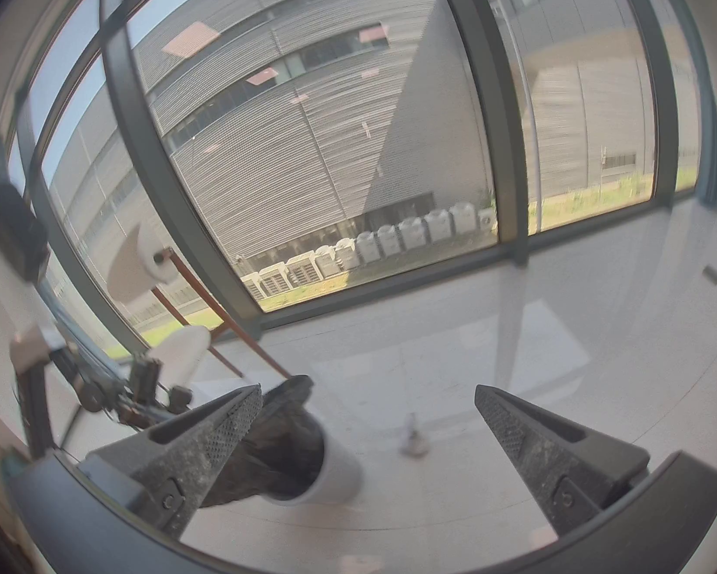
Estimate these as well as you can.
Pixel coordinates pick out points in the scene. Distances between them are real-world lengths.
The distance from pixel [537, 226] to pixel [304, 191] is 1217mm.
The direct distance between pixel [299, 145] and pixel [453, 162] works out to 687mm.
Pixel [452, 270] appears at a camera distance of 1053mm.
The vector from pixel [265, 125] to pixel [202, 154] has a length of 336mm.
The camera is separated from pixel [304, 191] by 980mm.
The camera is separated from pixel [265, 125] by 822mm.
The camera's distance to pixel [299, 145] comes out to 870mm.
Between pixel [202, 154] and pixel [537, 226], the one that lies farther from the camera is pixel [537, 226].
